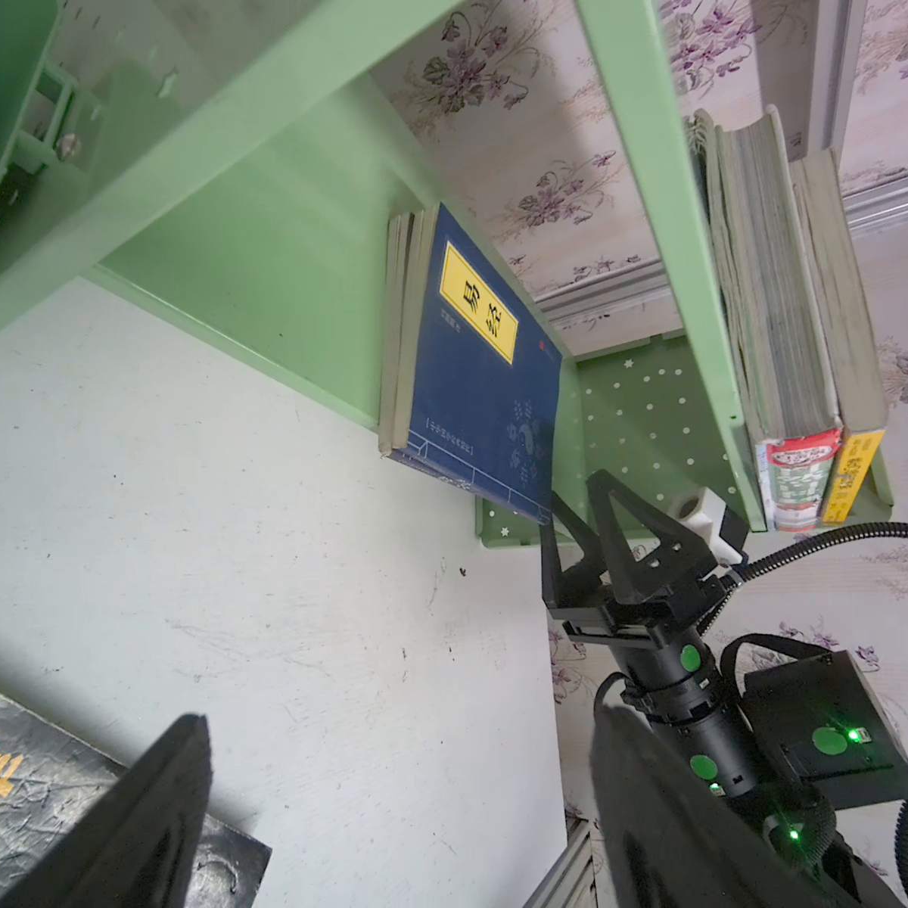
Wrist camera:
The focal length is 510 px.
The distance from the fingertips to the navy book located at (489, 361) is 0.251 meters.
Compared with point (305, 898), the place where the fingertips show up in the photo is higher.
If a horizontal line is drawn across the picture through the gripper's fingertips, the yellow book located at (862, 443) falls above it.
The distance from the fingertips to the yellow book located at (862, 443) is 0.251 meters.
